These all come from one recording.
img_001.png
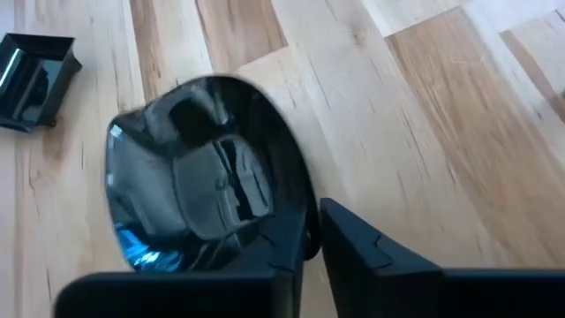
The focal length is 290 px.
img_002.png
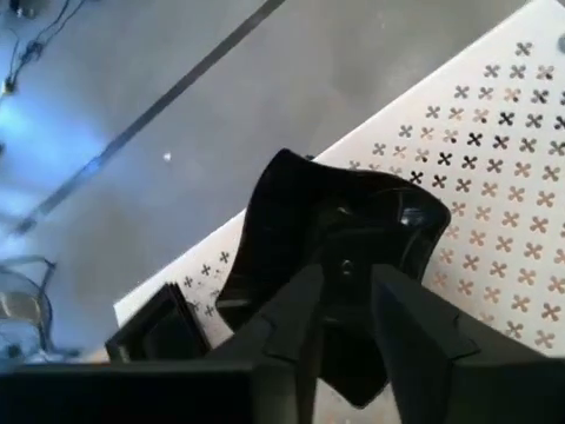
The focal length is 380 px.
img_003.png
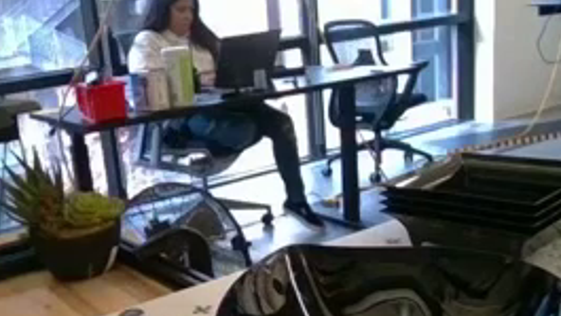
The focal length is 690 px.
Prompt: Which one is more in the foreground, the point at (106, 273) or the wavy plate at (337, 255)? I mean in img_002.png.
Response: wavy plate at (337, 255)

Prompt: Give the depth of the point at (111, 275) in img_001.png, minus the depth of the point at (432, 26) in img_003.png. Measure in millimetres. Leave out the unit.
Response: -4922

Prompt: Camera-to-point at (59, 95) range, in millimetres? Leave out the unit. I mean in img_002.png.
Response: 2463

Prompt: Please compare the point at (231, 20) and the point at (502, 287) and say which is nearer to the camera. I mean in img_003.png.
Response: point at (502, 287)

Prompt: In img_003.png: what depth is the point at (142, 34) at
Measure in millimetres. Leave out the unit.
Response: 3337

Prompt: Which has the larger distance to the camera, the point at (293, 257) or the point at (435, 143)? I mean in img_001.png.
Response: point at (435, 143)

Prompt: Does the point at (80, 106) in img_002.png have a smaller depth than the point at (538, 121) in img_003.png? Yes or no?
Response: yes

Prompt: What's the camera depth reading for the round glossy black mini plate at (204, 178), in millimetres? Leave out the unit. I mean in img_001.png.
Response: 122

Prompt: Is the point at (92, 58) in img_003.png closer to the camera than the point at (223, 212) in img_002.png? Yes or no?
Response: no

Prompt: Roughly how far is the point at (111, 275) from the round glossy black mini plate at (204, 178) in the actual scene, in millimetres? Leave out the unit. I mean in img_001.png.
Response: 88

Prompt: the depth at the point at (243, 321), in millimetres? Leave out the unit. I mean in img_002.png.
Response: 180

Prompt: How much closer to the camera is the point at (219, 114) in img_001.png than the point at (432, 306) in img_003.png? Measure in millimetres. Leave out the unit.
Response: 65

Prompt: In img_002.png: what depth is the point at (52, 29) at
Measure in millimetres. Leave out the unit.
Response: 2643

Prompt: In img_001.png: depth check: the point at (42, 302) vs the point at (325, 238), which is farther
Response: point at (42, 302)

